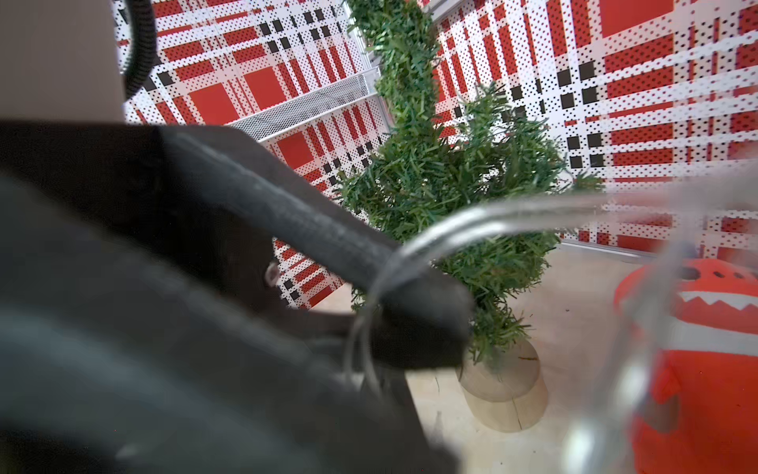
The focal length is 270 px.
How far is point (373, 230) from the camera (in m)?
0.063
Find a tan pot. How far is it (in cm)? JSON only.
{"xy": [503, 384], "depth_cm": 28.7}
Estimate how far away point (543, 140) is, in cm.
22.2
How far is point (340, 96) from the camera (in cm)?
65.8
